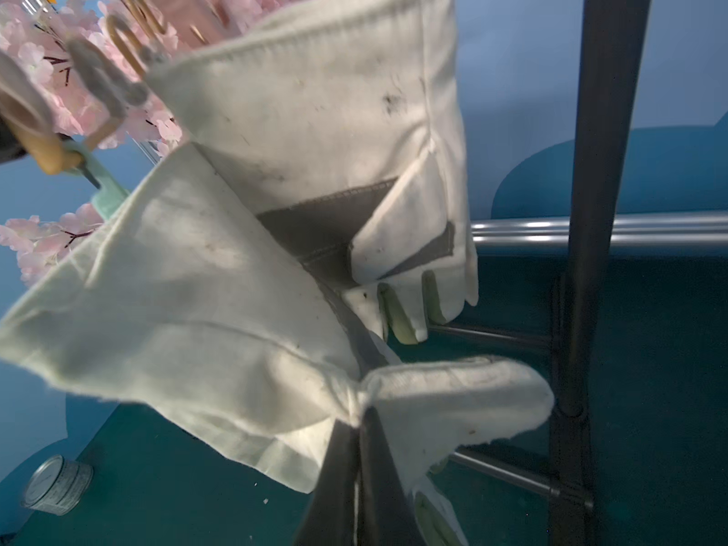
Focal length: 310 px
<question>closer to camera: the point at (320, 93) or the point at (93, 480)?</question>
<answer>The point at (320, 93).</answer>
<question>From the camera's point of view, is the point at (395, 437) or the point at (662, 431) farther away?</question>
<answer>The point at (662, 431).</answer>
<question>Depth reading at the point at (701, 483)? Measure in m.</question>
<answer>0.32 m.</answer>
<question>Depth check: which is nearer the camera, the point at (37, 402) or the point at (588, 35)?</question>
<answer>The point at (588, 35).</answer>
